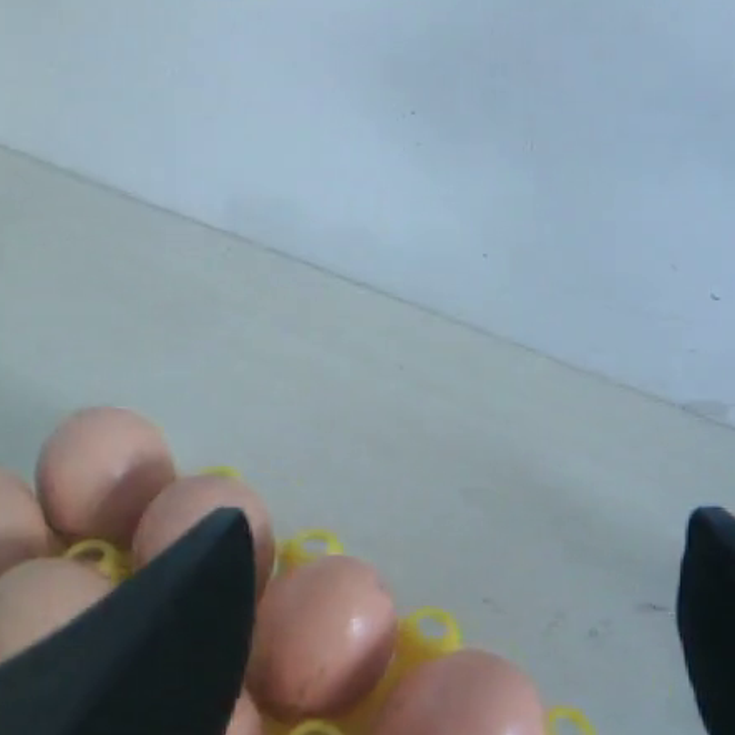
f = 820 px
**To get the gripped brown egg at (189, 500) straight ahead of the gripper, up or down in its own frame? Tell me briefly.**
Move down.

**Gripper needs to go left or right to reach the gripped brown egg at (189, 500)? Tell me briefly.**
For the gripped brown egg at (189, 500), it's left.

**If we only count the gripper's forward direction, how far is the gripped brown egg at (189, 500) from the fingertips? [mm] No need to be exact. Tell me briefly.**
The gripped brown egg at (189, 500): 126 mm.

